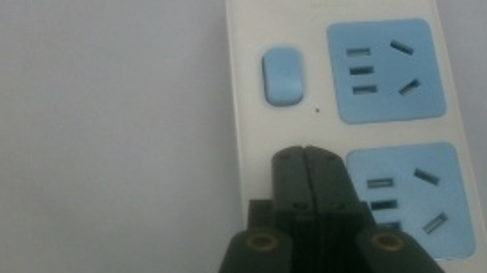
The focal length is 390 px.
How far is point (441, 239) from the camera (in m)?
0.111
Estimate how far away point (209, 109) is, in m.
0.148
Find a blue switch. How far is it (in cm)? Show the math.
Location: (284, 75)
Edge pixels: (263, 76), (302, 76)
Apparent span = 302 - 263 = 39 px
Real span ≈ 1.2 cm
Distance = focal length × real span / apparent span = 390 × 1.2 / 39 = 12.0 cm
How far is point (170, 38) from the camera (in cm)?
15.3
